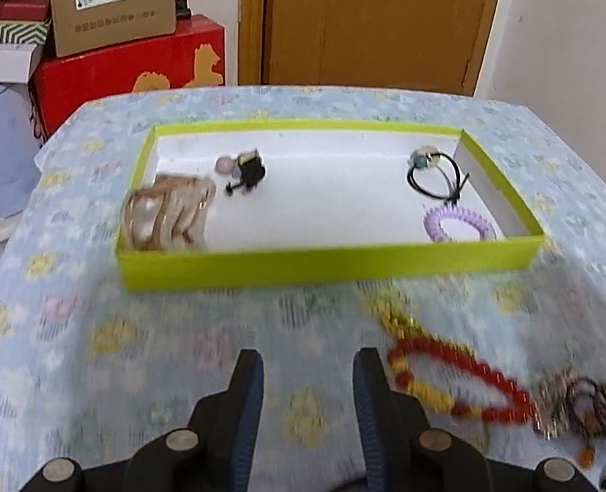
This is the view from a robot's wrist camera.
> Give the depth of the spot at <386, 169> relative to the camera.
about 0.348 m
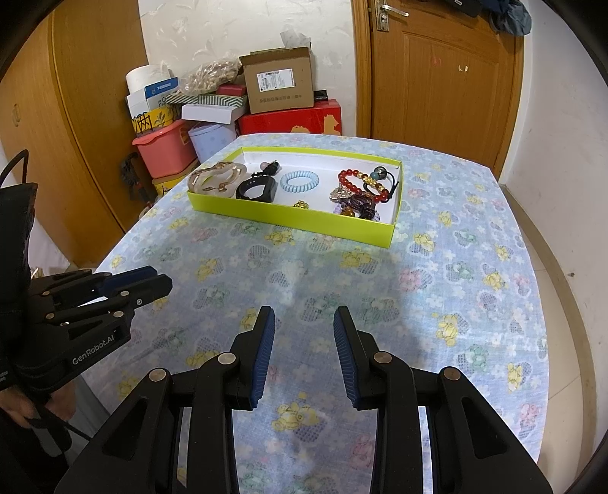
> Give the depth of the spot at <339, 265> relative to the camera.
about 0.227 m
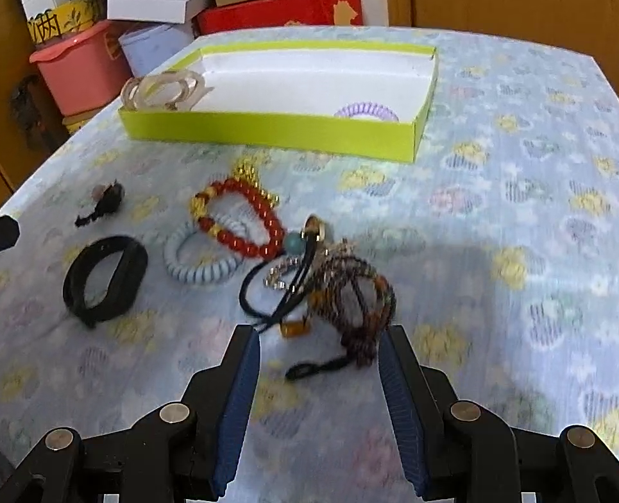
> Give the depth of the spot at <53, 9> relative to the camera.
about 0.674 m
